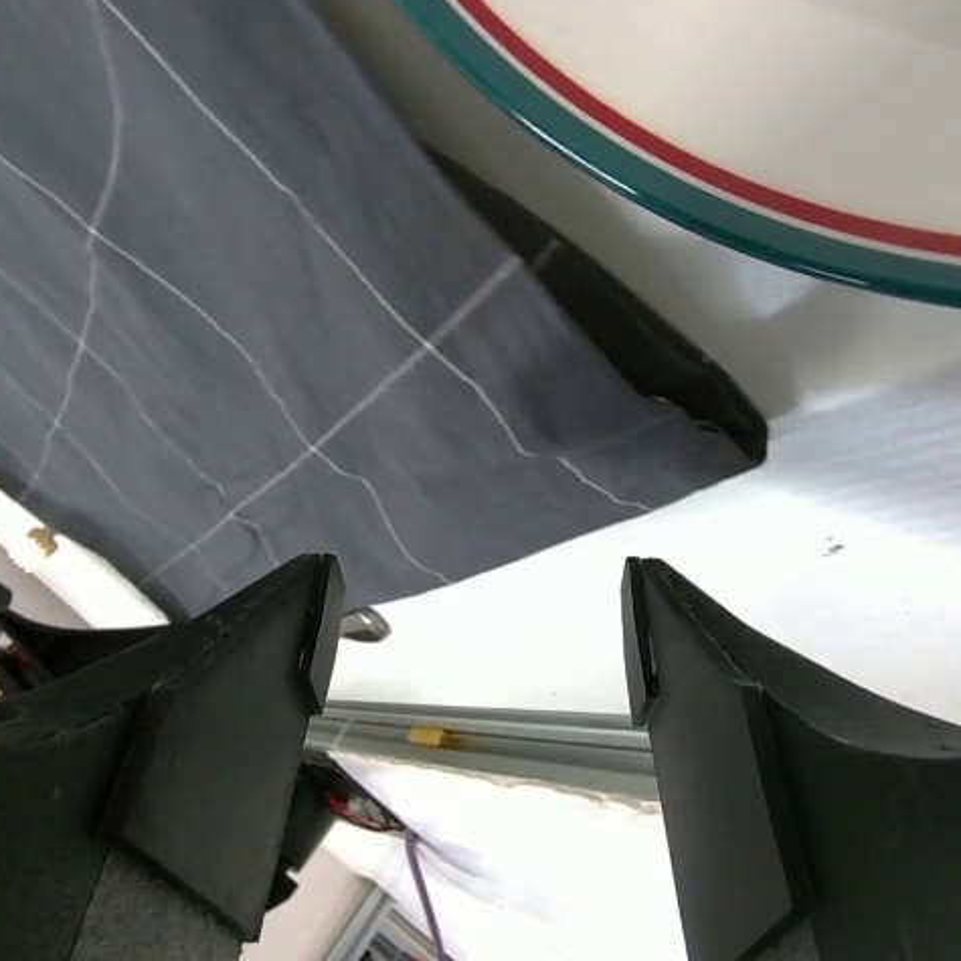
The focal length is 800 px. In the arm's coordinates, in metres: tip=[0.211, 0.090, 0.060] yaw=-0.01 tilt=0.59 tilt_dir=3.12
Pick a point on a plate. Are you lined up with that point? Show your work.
Plate: at (907, 142)
Spot straight below the gripper: (568, 463)
Error right in the picture ≈ 0.040 m
Error up in the picture ≈ 0.078 m
Picture right, in the arm's axes = (cos(yaw), sin(yaw)) = (cos(-0.01), sin(-0.01)) = (1.000, -0.010)
Picture up, in the arm's axes = (-sin(yaw), cos(yaw)) = (0.010, 1.000)
Move = error right × picture right + error up × picture up = 0.040 × (1.000, -0.010) + 0.078 × (0.010, 1.000) = (0.041, 0.078) m
Target = tip + move = (0.211, 0.090) + (0.041, 0.078) = (0.252, 0.168) m
Length of the move = √(0.041² + 0.078²) = 0.088 m
Lined up (within 0.02 m)? 0.088 ≥ 0.02, so no
